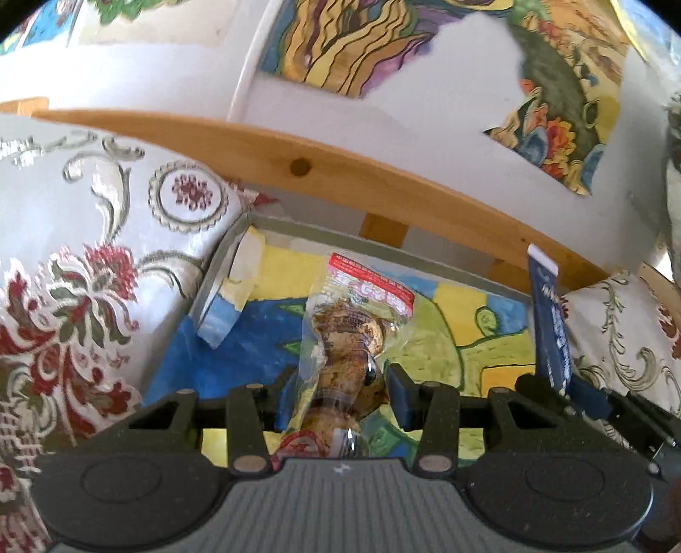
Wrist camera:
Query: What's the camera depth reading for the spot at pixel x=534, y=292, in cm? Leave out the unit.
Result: 18.5
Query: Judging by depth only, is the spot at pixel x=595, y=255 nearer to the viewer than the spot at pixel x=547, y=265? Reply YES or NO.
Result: NO
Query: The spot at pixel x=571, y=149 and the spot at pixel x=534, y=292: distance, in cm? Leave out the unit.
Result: 36.2
